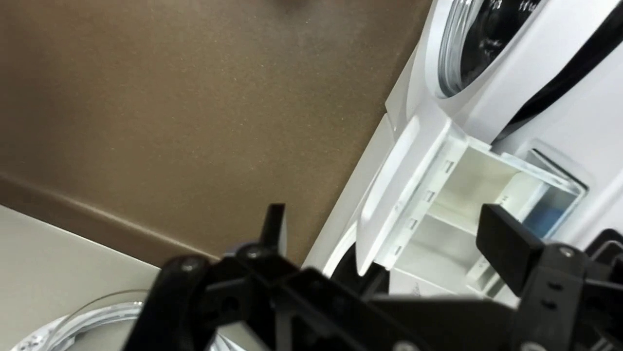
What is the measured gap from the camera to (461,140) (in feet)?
0.829

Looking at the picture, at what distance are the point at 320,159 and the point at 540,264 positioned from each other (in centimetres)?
103.0

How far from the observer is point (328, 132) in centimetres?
109.4

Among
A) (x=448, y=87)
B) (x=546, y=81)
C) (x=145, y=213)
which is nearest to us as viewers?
(x=546, y=81)

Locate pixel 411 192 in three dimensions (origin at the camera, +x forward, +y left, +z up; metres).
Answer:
(0.272, -0.074, -0.012)

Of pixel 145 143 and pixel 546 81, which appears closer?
pixel 546 81

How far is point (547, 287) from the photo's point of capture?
0.091 meters

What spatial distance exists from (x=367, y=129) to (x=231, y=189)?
0.495 metres

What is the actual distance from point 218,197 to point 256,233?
0.188 meters

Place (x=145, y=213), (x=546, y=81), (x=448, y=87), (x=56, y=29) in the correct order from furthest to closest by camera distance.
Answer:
(x=145, y=213) > (x=56, y=29) > (x=448, y=87) > (x=546, y=81)

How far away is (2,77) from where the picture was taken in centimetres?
110.6

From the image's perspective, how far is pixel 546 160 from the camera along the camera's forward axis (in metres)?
0.304

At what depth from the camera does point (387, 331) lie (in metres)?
0.074

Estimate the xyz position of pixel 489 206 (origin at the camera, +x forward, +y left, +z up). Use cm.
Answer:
(14.8, -7.3, -1.2)

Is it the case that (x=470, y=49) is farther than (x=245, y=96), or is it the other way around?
(x=245, y=96)

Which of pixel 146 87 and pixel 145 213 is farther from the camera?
pixel 145 213

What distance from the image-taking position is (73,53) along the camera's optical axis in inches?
41.72

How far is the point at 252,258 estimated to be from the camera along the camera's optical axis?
0.366ft

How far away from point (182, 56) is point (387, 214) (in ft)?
3.118

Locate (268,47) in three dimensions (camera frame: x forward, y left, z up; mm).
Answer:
(1009, 130, 364)

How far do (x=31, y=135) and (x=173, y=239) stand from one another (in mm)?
568

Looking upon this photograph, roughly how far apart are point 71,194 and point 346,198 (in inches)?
38.55

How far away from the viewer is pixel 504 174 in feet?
0.921
